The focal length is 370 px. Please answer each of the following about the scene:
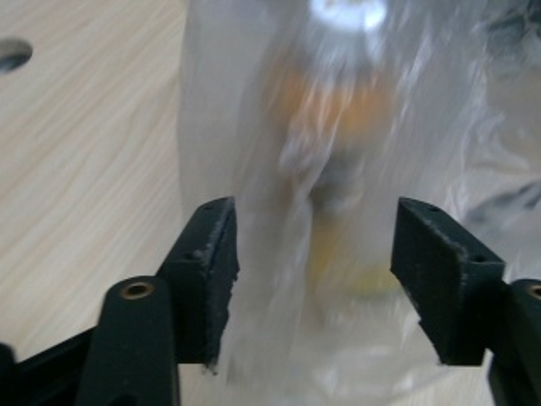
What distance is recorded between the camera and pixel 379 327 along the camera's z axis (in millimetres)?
232

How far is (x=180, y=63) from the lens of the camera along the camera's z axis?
1.168 feet

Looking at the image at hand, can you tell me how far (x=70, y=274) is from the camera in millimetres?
250

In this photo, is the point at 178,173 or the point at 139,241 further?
the point at 178,173

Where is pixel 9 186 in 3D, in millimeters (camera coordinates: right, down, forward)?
(-196, -12, 282)

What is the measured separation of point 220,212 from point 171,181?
20.3 cm

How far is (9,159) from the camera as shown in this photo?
294mm

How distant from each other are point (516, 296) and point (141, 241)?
0.242m

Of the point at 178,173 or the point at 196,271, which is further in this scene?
the point at 178,173

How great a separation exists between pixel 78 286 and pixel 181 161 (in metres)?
0.117

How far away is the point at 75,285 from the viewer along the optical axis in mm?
247

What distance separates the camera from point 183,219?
0.897 feet

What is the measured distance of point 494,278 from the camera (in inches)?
2.76

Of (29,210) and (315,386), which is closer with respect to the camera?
(315,386)

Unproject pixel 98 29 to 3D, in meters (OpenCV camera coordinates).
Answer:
(-0.173, -0.176, 0.376)

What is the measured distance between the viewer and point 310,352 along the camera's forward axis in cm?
22.9

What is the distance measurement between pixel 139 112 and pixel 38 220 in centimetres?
11.9
